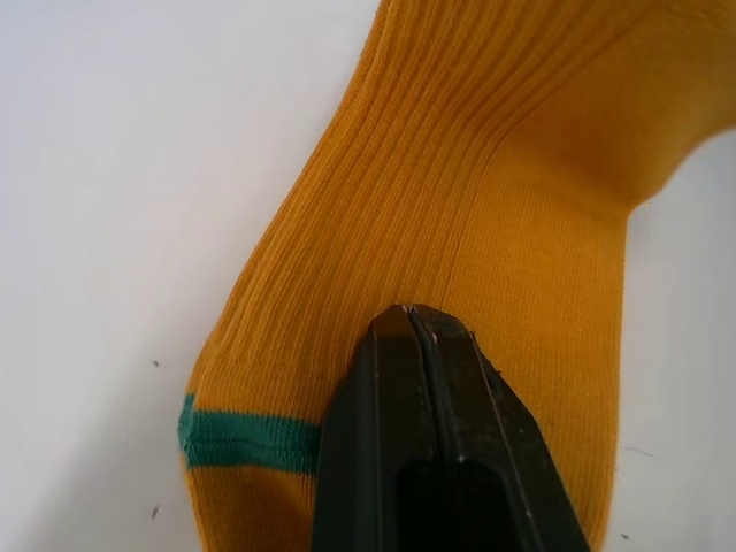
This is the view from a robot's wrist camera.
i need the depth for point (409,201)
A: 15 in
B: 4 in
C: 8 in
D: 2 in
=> B
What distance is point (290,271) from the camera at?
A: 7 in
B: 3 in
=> B
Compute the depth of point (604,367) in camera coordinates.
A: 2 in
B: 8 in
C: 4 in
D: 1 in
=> C
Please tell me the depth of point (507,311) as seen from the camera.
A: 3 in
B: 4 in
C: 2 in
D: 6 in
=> B
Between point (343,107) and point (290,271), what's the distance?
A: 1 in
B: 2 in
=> B
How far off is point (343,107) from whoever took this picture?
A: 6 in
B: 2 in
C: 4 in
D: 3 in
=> C
